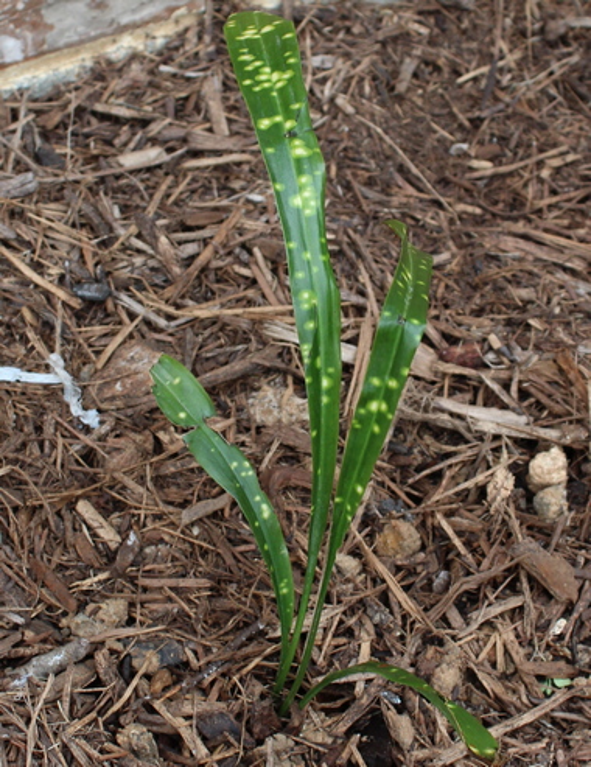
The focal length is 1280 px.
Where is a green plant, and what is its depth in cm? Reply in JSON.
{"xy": [319, 355], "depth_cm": 60.4}
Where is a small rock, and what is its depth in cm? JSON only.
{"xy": [277, 406], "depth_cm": 77.2}
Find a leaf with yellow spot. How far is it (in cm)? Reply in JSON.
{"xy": [227, 473], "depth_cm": 64.6}
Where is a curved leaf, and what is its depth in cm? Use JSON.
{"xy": [304, 240], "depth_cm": 60.1}
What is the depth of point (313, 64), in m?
0.982
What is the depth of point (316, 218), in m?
0.601
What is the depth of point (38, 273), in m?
0.811
